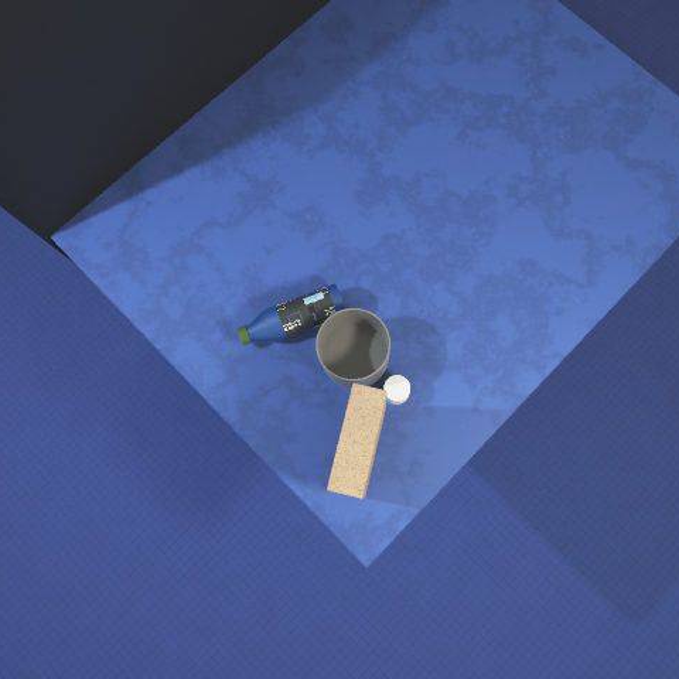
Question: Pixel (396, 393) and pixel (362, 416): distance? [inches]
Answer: 7

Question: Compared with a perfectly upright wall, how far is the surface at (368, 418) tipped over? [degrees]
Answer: 90

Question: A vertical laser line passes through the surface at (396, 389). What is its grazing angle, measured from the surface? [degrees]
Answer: 90

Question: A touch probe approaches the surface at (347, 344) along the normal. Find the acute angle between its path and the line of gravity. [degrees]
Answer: 0

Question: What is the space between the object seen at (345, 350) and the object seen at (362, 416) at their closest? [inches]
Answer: 1

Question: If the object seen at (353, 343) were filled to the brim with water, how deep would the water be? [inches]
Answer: 3

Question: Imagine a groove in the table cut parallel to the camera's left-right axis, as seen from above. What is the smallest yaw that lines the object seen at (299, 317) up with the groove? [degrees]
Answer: 21

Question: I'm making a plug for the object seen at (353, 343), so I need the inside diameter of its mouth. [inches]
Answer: 4

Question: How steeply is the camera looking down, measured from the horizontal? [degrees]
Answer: 76

